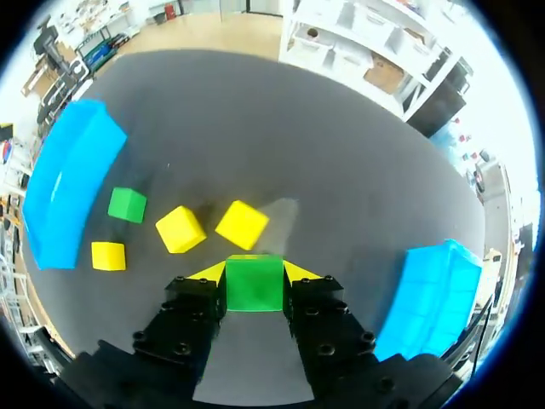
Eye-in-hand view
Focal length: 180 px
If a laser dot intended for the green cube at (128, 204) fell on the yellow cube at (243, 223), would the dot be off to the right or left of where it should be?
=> Right.
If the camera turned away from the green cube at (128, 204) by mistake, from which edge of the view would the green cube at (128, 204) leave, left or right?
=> Left.
